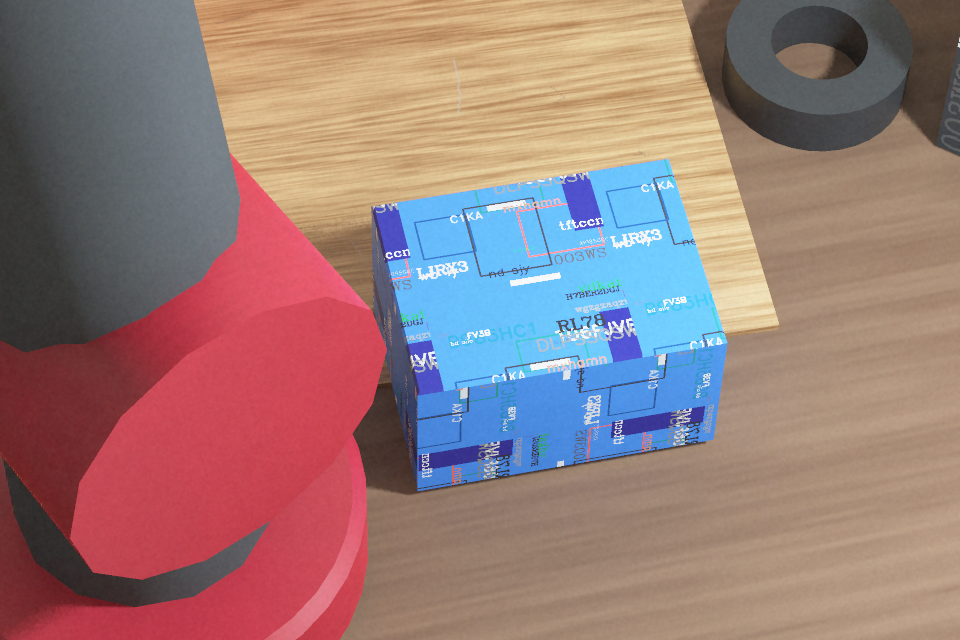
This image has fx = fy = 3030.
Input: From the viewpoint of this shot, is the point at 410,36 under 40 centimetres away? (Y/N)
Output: N
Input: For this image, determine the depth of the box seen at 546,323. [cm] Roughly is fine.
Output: roughly 89 centimetres
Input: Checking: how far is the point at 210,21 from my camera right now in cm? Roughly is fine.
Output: roughly 102 centimetres
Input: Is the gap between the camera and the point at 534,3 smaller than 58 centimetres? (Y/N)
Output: N
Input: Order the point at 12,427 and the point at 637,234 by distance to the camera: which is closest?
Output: the point at 12,427
